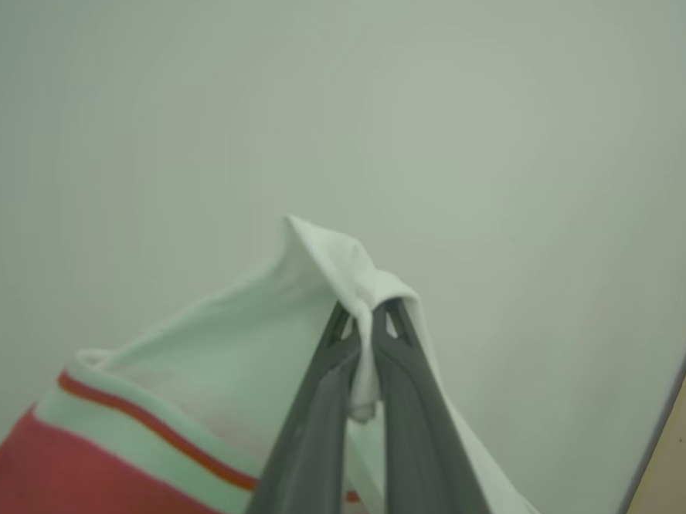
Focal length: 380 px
**Question:** Depth reading at the spot at pixel (x=22, y=177)? Measure in metres.
**Answer:** 0.341 meters.

**Question:** Depth reading at the spot at pixel (x=44, y=172)? Measure in metres.
**Answer:** 0.345 meters.

**Question:** Depth reading at the spot at pixel (x=8, y=371)? Measure in metres.
**Answer:** 0.322 meters.

**Question:** Depth reading at the spot at pixel (x=100, y=115)? Measure in metres.
**Answer:** 0.360 meters.

**Question:** Depth reading at the spot at pixel (x=62, y=312)? Measure in metres.
**Answer:** 0.339 meters.

**Question:** Depth reading at the spot at pixel (x=42, y=321)? Measure in metres.
**Answer:** 0.331 meters.

**Question:** How far does the spot at pixel (x=12, y=366) lie from the point of view of this shot? Measure in metres.
**Answer:** 0.323 meters.

**Question:** Taking depth into account, what's the distance between the spot at pixel (x=42, y=321) and the spot at pixel (x=62, y=312)? Measure in metres.
**Answer:** 0.017 meters.

